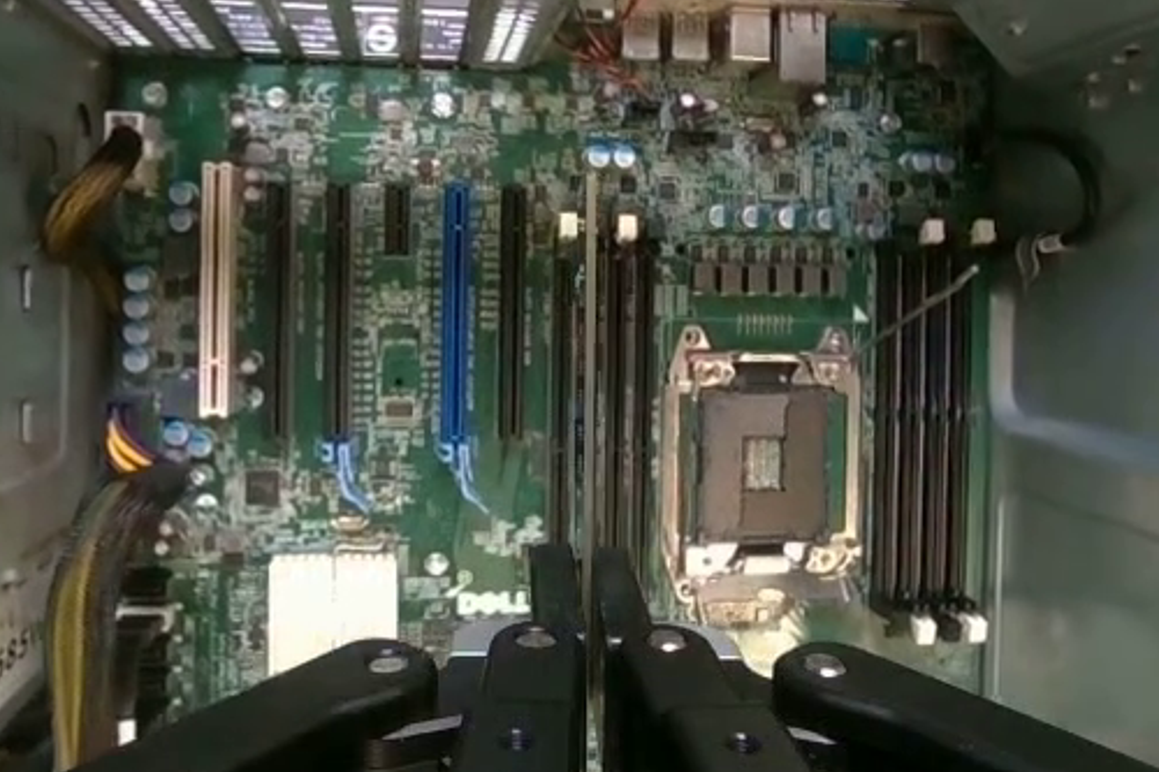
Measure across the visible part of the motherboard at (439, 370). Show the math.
True span ≈ 31.6 cm
Endpoints: (118, 382), (980, 352)
Apparent span = sqrt((980 - 118)^2 + (382 - 352)^2) = 863 px
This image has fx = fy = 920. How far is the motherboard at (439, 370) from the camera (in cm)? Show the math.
Depth = focal length * true span / apparent span = 920 * 31.6 / 863 = 33.7 cm
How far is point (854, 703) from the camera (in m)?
0.094
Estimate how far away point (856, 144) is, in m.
0.345
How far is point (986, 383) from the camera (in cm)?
35.0
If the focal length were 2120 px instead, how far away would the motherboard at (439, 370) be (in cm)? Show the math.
Depth = focal length * true span / apparent span = 2120 * 31.6 / 863 = 77.6 cm
